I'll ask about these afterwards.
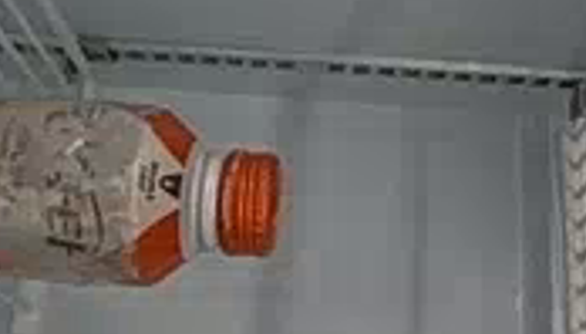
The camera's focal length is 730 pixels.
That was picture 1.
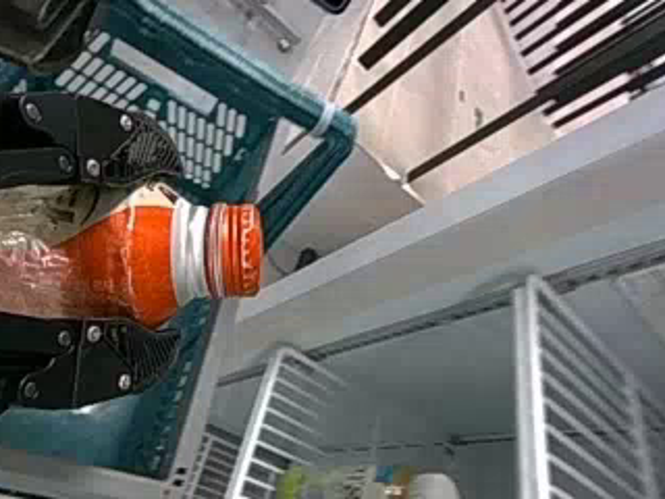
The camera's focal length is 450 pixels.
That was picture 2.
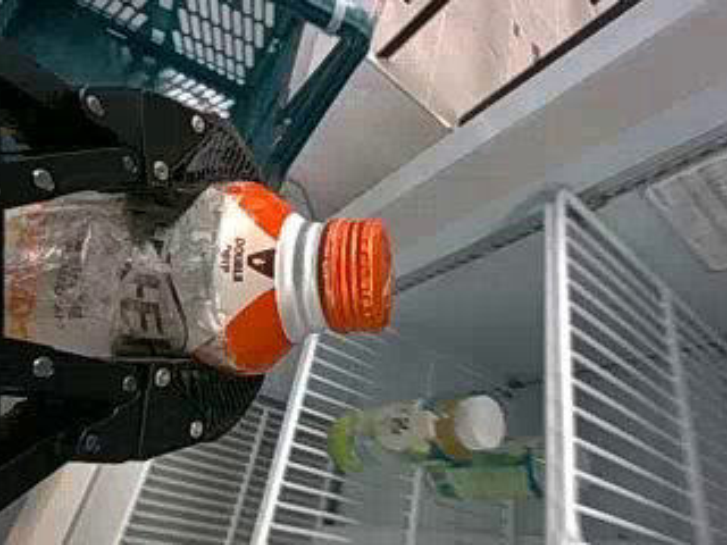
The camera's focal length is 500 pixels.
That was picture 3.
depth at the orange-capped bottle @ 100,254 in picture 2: 5.4 in.
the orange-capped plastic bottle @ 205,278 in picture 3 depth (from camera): 5.6 in.
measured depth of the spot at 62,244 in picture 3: 5.9 in.
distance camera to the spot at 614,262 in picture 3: 14.4 in.
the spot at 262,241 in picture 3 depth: 5.8 in.
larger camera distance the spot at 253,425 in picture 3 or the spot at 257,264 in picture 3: The spot at 253,425 in picture 3.
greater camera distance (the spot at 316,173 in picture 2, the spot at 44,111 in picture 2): The spot at 316,173 in picture 2.
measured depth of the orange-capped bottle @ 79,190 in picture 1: 9.4 in.
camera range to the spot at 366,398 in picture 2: 23.1 in.
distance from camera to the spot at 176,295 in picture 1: 15.6 in.
